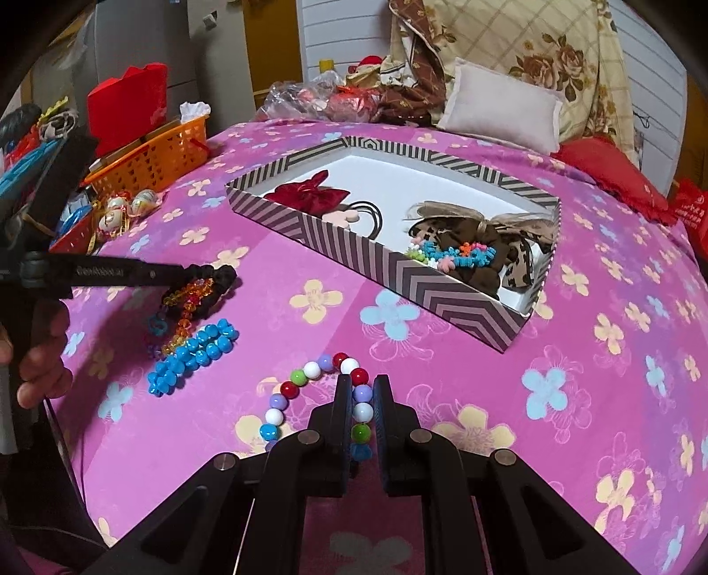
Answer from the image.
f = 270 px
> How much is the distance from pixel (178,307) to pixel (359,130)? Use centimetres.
60.1 centimeters.
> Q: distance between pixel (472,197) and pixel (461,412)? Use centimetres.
26.5 centimeters.
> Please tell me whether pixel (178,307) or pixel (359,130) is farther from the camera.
Pixel (359,130).
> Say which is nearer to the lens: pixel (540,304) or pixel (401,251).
Pixel (540,304).
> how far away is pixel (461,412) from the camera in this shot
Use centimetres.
13.5 centimeters.
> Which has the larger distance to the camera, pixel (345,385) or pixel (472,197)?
Pixel (472,197).
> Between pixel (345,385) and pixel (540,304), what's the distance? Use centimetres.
17.1 centimeters.
